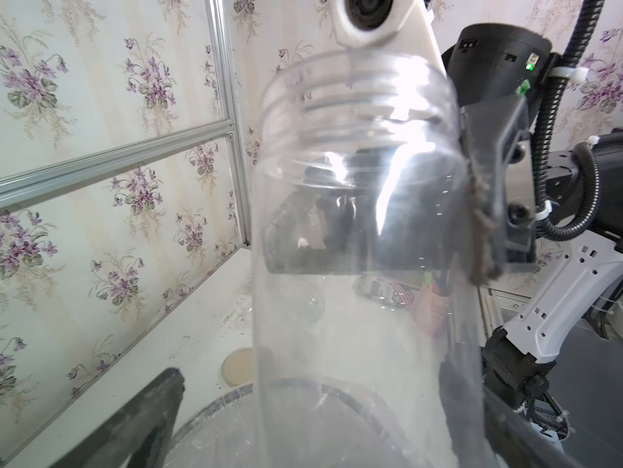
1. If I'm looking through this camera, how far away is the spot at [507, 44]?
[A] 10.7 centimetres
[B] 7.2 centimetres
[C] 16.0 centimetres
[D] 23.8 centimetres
[C] 16.0 centimetres
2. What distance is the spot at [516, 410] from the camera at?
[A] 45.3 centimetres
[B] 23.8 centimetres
[A] 45.3 centimetres
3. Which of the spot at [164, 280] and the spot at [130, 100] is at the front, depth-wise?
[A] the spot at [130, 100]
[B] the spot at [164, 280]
[A] the spot at [130, 100]
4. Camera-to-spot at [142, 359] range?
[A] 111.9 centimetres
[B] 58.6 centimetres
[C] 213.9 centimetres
[B] 58.6 centimetres
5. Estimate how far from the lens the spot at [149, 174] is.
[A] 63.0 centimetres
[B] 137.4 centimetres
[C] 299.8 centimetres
[A] 63.0 centimetres
